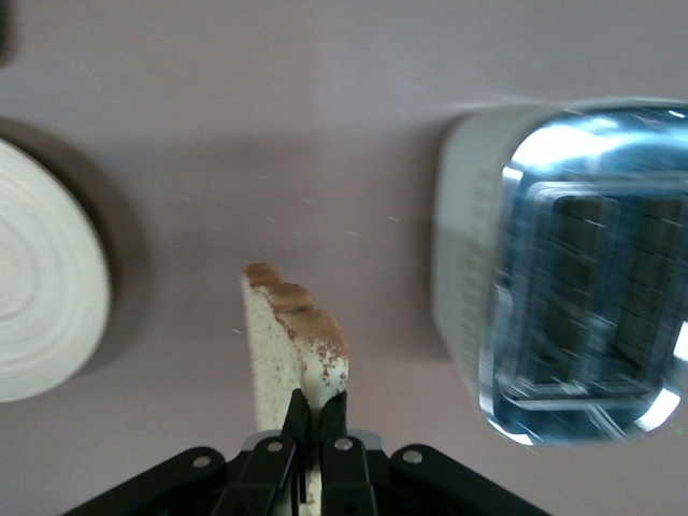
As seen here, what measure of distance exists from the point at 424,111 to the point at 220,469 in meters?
0.38

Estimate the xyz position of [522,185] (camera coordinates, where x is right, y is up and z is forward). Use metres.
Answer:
(0.108, 0.046, 0.254)

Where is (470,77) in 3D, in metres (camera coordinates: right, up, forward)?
(0.120, 0.177, 0.402)

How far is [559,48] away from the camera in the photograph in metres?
0.40

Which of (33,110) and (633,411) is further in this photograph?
(33,110)

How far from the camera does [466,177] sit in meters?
0.33

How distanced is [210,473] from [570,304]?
0.27 meters

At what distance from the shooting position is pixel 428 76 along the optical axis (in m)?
0.40

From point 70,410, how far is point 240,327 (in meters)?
0.25

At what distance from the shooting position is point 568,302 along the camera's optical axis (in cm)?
29.1

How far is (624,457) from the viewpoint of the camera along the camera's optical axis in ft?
1.83

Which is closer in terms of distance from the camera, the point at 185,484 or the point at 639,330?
the point at 185,484

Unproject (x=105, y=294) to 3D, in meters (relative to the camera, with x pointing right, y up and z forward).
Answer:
(-0.258, -0.037, 0.443)

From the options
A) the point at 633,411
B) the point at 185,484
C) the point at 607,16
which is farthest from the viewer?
the point at 607,16

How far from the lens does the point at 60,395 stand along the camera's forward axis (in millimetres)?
508

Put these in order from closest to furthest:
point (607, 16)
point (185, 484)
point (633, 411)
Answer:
point (185, 484) < point (633, 411) < point (607, 16)

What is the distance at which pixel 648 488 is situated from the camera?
57.5cm

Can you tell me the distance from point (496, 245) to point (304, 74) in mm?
252

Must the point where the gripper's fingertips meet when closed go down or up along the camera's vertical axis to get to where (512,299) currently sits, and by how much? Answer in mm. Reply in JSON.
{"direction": "up", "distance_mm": 33}

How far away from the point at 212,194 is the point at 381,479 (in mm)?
379

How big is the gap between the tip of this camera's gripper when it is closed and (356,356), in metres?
0.34

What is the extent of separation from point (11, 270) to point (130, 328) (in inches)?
5.30

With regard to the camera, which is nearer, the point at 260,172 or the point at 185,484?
the point at 185,484

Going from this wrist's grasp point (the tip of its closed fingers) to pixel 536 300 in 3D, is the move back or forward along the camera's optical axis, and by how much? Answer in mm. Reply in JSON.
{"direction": "forward", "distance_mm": 118}

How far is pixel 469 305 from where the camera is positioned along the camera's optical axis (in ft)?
1.05

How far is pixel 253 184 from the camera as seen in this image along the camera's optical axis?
1.411ft

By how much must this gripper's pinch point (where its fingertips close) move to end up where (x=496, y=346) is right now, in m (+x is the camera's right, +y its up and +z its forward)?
(0.116, -0.001, 0.127)
